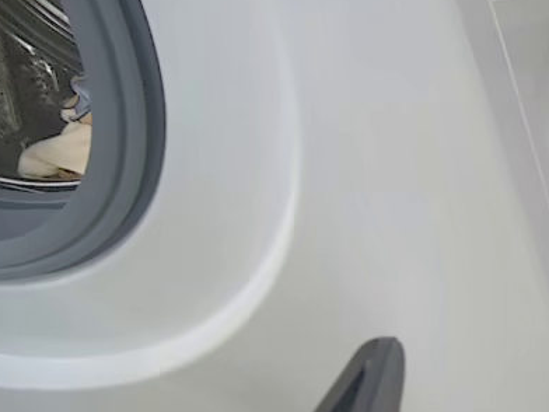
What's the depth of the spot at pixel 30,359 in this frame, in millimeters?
Approx. 505 mm
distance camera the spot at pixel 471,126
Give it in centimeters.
Approx. 26.5 cm
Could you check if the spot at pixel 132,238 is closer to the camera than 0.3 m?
No
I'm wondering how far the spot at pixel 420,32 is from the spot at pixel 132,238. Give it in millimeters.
Approx. 215 mm
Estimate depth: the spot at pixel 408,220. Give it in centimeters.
Approx. 30.6 cm
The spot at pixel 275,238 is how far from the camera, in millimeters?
Approx. 348 mm
